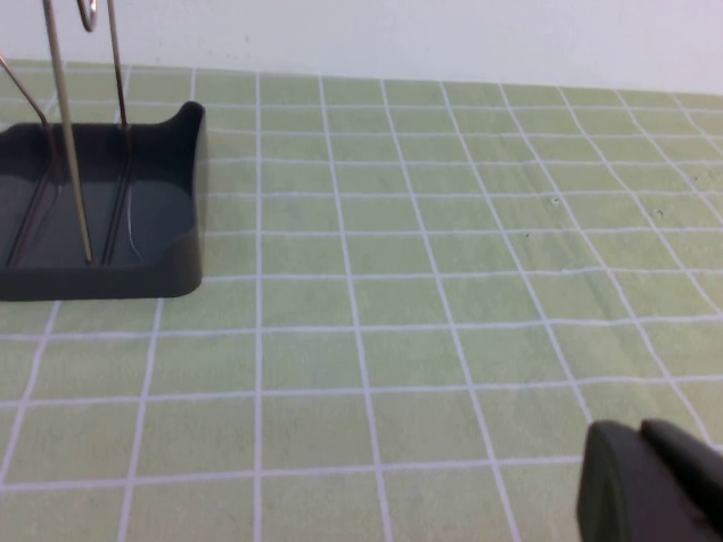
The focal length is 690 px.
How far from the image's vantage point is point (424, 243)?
412 millimetres

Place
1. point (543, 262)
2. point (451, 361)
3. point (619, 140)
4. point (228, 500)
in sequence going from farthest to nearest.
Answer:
point (619, 140) → point (543, 262) → point (451, 361) → point (228, 500)

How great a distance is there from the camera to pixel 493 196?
45.7cm

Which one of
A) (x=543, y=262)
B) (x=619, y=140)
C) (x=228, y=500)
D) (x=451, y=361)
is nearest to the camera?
(x=228, y=500)

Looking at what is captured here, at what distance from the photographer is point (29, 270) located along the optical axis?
1.101ft

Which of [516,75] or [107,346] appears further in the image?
[516,75]

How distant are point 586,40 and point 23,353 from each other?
0.472 m

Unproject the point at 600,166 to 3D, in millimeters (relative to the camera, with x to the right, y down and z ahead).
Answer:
(170, -74, 497)

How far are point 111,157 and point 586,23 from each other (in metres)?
0.376

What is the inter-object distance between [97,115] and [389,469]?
0.337m

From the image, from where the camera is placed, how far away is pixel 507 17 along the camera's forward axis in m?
0.548

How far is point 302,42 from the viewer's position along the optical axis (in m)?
0.549

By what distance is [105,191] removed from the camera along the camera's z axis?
0.426 metres

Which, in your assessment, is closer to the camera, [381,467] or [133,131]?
[381,467]

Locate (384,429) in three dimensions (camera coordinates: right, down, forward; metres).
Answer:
(0.010, 0.071, 0.308)

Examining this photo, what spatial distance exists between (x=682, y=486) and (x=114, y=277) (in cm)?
29.8

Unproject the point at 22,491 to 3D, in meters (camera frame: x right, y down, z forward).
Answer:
(-0.132, 0.086, 0.270)

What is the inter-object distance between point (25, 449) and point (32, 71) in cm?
34.5

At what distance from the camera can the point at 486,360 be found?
0.346 metres

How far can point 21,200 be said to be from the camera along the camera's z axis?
412mm

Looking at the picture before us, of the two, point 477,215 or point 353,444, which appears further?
point 477,215

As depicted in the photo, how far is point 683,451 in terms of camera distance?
0.102 m

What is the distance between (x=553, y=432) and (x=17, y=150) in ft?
1.180
